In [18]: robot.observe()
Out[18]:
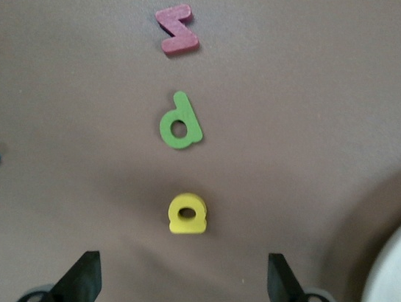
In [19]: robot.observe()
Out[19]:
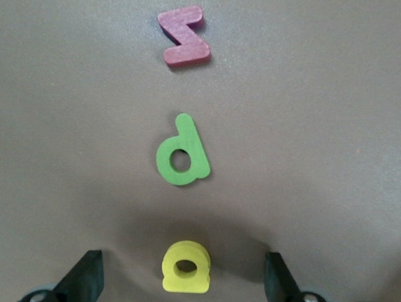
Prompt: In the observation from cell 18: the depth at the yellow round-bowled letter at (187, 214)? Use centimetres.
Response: roughly 19 centimeters

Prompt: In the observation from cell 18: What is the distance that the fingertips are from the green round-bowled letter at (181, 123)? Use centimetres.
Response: roughly 8 centimeters

